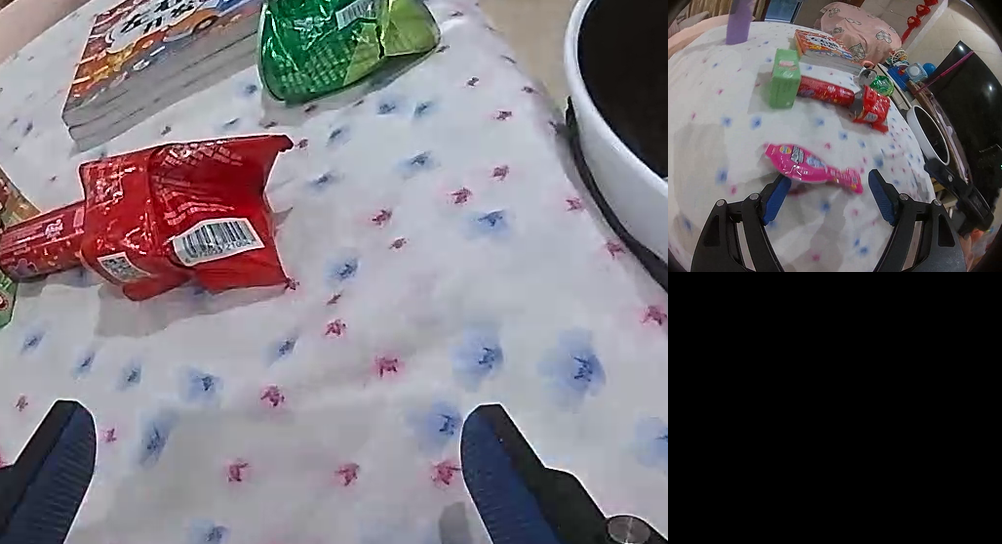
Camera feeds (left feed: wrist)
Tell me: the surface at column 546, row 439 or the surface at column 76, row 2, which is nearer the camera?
the surface at column 546, row 439
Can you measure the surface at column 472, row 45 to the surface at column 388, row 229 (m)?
0.110 m
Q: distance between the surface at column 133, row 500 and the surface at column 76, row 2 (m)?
1.792 m
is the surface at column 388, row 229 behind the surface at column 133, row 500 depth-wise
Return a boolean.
true
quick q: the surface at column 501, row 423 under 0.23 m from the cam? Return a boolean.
true
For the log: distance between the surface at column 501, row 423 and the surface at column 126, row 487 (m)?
0.132 m
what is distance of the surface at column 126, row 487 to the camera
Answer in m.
0.181 m
